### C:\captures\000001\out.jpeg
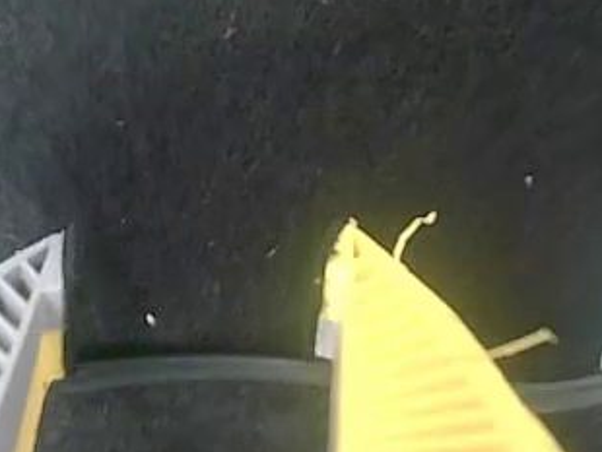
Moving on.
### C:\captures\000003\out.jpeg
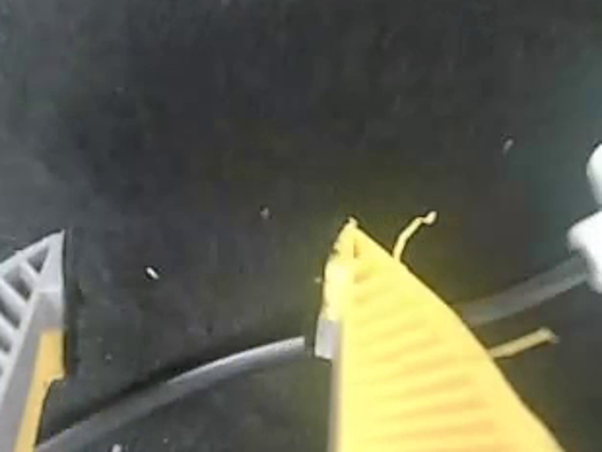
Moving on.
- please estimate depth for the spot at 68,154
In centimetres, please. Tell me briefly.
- Looks like 13.3 cm.
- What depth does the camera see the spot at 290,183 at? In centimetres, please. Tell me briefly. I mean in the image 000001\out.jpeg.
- 13.3 cm from the camera.
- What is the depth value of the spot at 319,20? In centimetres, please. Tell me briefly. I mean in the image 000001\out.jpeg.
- The camera is 12.6 cm from the spot at 319,20.
